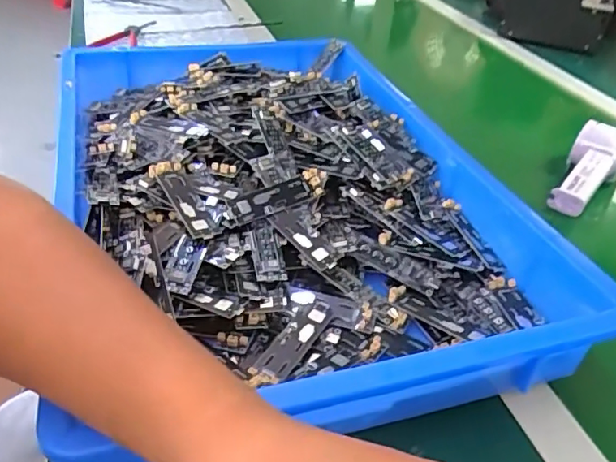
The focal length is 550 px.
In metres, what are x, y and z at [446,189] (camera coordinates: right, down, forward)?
(0.137, -0.041, 0.545)

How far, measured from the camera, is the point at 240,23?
1.037 meters

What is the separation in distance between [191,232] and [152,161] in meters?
0.106

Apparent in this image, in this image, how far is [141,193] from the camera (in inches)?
17.70

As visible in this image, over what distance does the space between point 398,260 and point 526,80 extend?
85.0cm

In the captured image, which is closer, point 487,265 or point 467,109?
point 487,265

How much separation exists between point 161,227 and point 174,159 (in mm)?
67

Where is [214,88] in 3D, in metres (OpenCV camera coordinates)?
(-0.104, -0.158, 0.603)

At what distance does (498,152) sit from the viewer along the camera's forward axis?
149.5 cm

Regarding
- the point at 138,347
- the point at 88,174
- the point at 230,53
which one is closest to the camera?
the point at 138,347

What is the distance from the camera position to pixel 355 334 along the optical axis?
0.407m

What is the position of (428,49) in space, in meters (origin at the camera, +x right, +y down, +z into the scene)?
(0.328, -0.493, 1.501)

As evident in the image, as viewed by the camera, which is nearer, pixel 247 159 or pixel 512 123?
pixel 247 159

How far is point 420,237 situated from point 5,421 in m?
0.379

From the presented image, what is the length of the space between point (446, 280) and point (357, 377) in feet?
0.612

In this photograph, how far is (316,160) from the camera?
0.529 metres

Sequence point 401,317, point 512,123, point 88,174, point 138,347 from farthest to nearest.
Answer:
point 512,123
point 88,174
point 401,317
point 138,347

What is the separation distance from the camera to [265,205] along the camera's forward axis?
0.456m

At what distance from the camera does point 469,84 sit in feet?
4.677

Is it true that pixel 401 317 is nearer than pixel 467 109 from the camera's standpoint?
Yes

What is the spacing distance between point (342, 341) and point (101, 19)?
0.990 meters

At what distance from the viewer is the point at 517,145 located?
4.672 ft

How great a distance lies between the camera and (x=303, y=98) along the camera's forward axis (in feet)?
2.080
